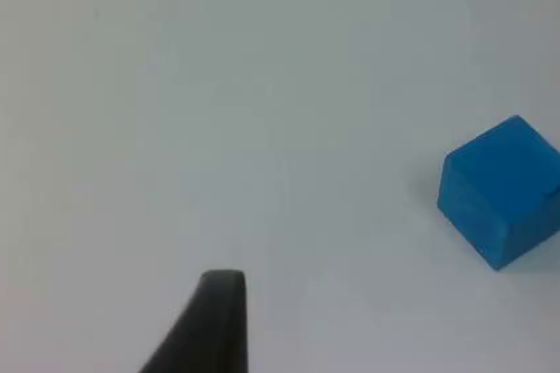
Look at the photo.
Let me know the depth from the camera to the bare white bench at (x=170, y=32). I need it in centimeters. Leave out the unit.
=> 55.4
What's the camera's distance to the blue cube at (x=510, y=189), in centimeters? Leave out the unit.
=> 40.2
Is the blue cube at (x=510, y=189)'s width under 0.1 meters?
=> yes
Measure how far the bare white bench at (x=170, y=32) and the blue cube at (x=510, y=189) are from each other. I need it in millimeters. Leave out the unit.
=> 255
